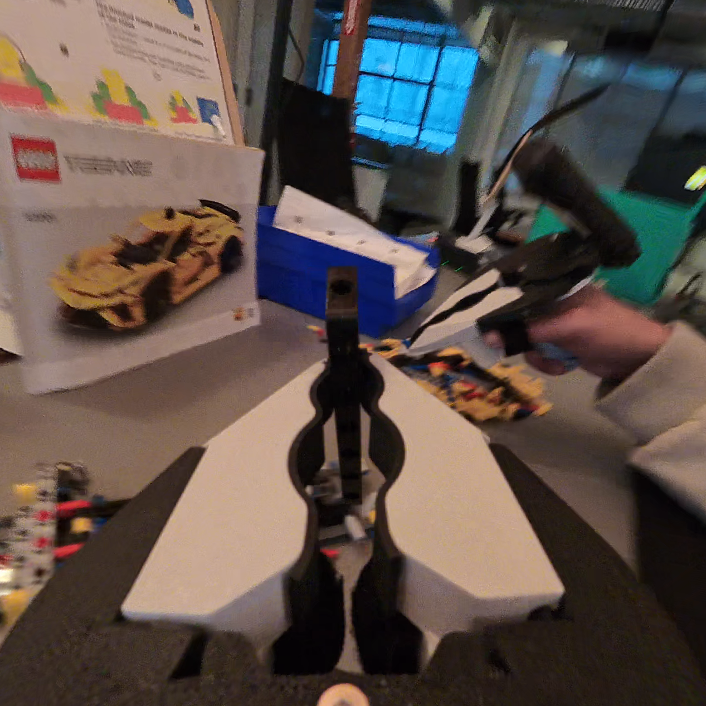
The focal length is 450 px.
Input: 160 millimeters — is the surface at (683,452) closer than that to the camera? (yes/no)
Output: no
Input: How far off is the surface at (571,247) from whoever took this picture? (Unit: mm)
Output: 367
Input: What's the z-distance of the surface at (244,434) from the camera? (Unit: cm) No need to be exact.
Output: 10
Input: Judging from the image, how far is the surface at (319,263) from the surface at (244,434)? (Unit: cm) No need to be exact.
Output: 52
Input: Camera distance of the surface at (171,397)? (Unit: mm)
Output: 380
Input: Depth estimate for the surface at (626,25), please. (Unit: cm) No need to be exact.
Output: 528
